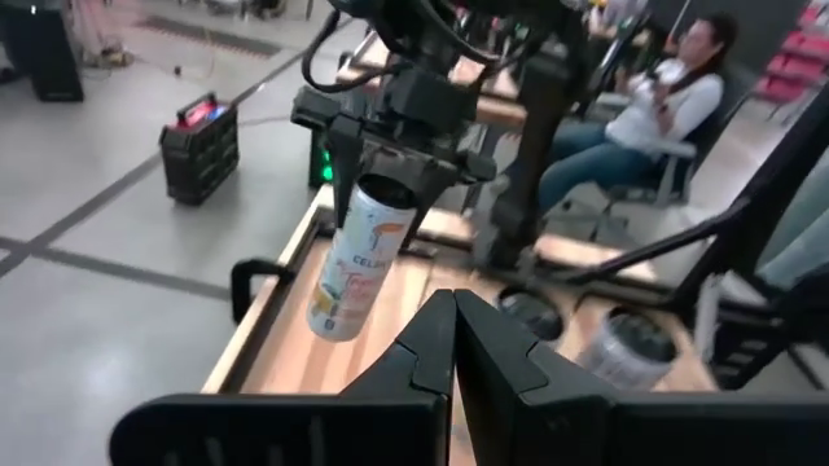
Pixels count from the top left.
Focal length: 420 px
gap fingertips the can (cm) ... 25.0
